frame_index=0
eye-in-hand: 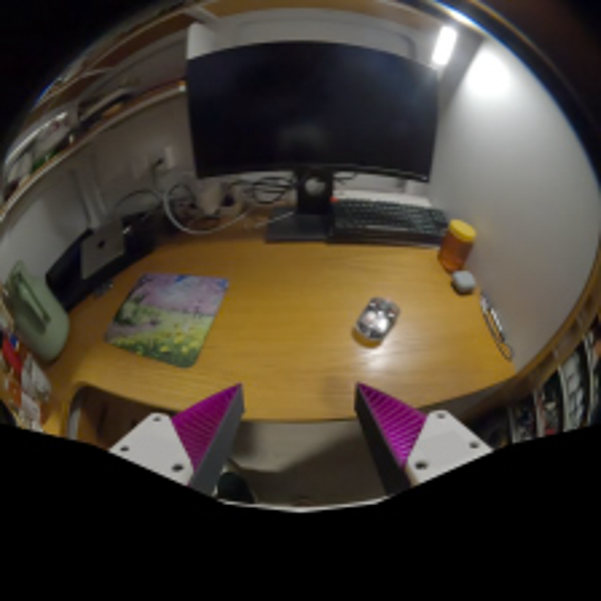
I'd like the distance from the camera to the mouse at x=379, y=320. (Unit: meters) 0.380m, roughly.
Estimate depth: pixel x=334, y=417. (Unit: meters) Close to 0.305m.
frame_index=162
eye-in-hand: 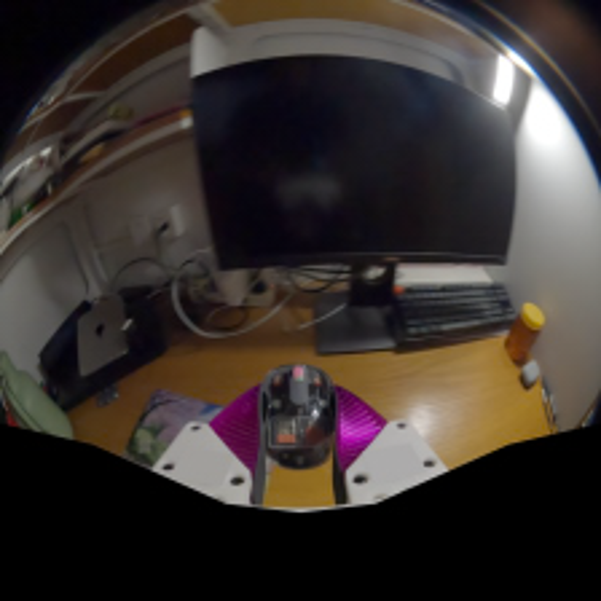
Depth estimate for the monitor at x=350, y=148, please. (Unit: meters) 0.260m or so.
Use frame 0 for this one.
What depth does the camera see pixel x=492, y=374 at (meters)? Maybe 0.324m.
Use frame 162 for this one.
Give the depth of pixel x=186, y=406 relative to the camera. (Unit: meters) Roughly 0.352m.
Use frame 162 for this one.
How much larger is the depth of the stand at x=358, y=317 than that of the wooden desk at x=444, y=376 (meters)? My estimate is 0.135m.
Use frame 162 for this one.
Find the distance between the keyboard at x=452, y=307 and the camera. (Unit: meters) Roughly 0.429m from the viewpoint.
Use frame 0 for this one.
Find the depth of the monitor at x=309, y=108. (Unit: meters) Somewhere near 0.356m.
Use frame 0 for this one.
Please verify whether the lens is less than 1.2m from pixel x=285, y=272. yes
